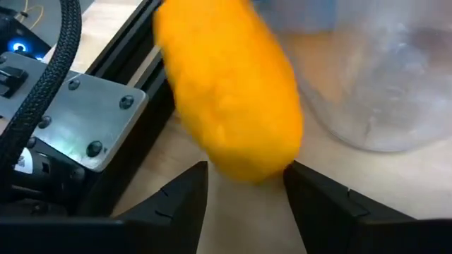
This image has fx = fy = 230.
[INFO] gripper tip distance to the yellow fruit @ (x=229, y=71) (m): 0.047
